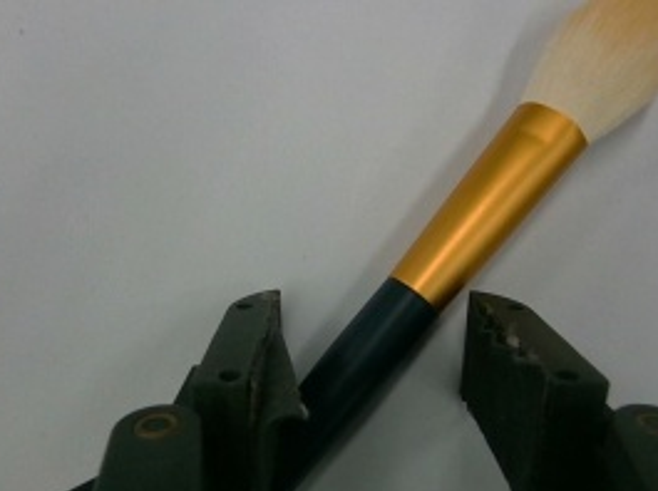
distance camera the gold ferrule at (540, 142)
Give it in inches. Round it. 4
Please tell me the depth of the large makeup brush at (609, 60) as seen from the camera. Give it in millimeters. 108
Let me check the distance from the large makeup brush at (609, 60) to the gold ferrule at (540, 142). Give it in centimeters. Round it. 2
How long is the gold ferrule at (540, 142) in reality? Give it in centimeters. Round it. 5
